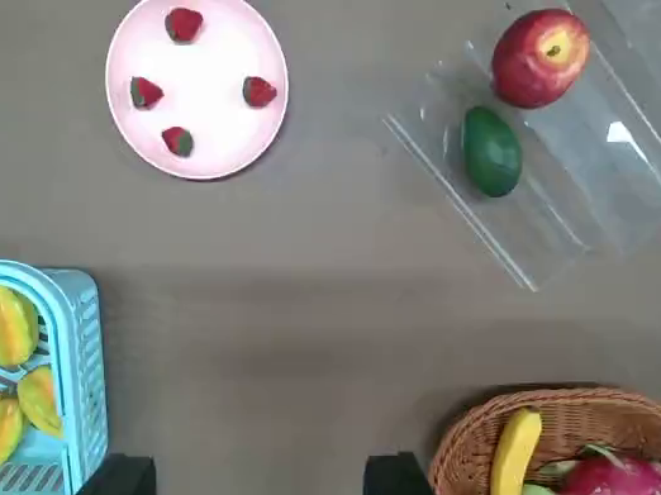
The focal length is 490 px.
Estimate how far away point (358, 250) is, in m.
0.606
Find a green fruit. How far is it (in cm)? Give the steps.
Location: (491, 151)
Endpoints: (491, 110), (491, 196)
Span in pixels = 196 - 110 = 86 px
Real span: about 8.8 cm
Distance from the camera = focal length * real span / span in pixels = 490 * 8.8 / 86 = 50.1 cm
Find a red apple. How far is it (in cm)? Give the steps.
Location: (542, 51)
Endpoints: (509, 27), (568, 86)
Span in pixels = sqrt((568 - 509)^2 + (86 - 27)^2) = 83 px
Real span: about 7.2 cm
Distance from the camera = focal length * real span / span in pixels = 490 * 7.2 / 83 = 42.5 cm
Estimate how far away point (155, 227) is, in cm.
58.8
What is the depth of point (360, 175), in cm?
58.4
